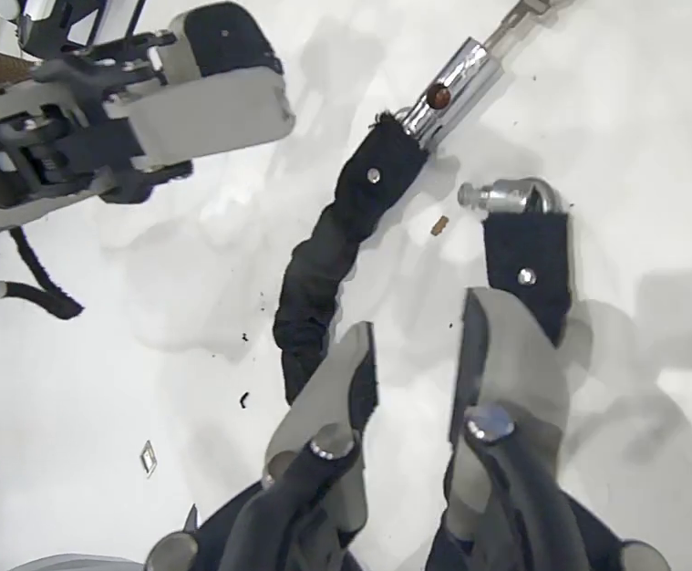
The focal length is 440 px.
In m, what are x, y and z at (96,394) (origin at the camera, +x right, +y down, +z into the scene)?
(-1.212, 0.532, 2.241)

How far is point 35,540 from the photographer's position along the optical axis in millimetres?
2770

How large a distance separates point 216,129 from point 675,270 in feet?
0.56

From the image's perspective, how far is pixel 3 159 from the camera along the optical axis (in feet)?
0.54

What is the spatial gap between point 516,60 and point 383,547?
246mm

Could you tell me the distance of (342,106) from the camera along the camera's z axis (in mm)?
270

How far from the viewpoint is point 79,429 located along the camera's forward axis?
236.3cm

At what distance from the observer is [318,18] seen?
29.4cm

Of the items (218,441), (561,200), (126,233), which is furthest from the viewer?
(126,233)

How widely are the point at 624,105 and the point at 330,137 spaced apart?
0.544 ft

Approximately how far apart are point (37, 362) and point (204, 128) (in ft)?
11.28

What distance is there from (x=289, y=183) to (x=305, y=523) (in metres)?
0.25

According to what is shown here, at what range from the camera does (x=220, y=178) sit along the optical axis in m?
0.36

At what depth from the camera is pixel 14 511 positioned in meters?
3.16

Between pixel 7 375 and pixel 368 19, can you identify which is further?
pixel 7 375

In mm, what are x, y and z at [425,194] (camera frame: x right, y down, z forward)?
(38, -45, 220)

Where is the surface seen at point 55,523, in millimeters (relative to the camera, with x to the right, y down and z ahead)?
(-1659, 1343, 2537)

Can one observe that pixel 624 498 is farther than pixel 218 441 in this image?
No

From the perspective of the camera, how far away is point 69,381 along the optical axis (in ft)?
8.30

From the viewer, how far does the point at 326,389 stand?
0.10 meters

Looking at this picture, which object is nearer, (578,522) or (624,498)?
(578,522)

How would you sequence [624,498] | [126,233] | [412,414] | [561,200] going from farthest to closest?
[126,233] → [412,414] → [561,200] → [624,498]

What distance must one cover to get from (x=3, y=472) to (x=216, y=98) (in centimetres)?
436.8
